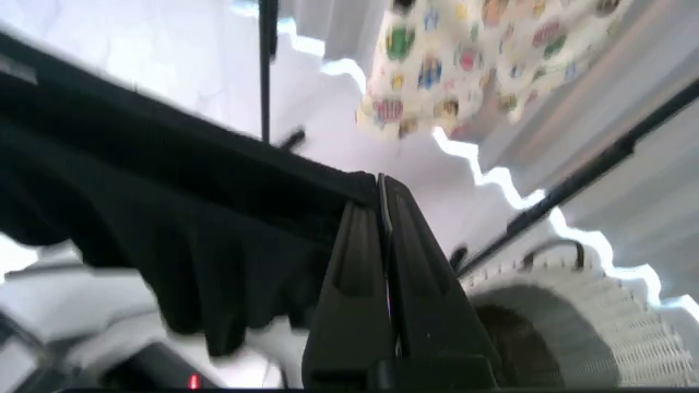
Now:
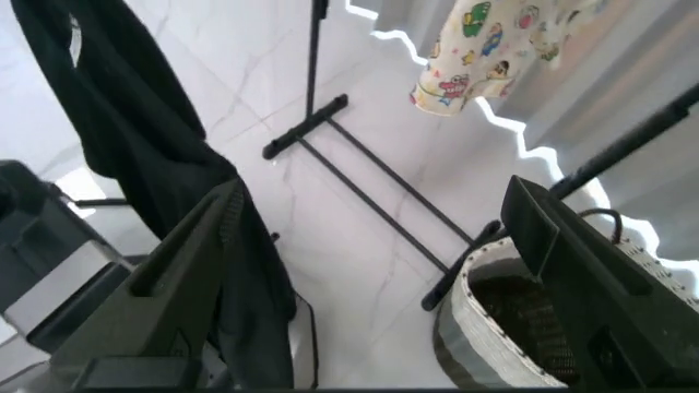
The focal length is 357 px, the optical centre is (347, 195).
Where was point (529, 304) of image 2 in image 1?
[502, 331]
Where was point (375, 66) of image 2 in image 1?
[328, 100]
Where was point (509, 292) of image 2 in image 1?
[482, 321]
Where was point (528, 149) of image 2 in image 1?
[483, 174]
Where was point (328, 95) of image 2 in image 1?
[283, 131]
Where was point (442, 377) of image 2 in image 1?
out of view
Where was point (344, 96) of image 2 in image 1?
[300, 132]
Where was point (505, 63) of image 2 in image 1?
[454, 105]
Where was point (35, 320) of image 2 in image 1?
out of view
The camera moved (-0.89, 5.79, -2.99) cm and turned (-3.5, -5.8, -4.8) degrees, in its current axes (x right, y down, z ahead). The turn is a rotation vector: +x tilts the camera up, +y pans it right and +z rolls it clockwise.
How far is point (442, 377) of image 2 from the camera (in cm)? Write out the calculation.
Same point in image 1: out of view, so can't triangulate
Depth: about 96.4 cm
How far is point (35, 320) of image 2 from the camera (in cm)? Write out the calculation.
Same point in image 1: out of view, so can't triangulate
Depth: about 47.6 cm
